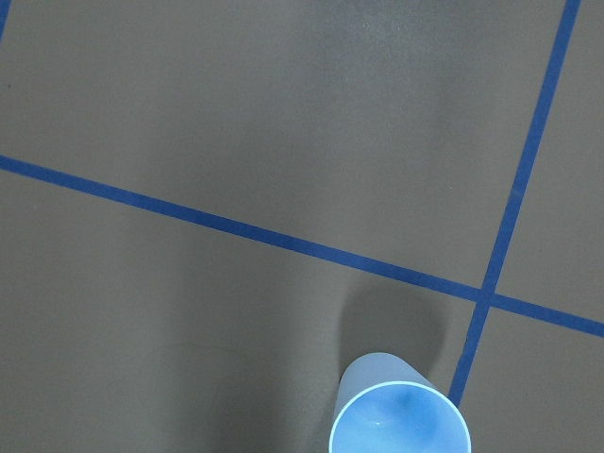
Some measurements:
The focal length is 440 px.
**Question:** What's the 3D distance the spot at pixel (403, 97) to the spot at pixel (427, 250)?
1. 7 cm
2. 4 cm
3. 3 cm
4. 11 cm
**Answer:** 4

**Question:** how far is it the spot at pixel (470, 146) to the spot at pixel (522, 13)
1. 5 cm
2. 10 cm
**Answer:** 2

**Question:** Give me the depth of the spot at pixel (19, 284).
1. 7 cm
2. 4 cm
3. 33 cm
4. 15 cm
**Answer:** 3

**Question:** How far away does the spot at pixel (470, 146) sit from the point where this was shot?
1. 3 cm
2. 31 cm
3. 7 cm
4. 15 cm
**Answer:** 2

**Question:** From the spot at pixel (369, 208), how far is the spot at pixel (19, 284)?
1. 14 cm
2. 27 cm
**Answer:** 2

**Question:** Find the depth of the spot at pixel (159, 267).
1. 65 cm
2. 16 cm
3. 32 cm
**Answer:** 3

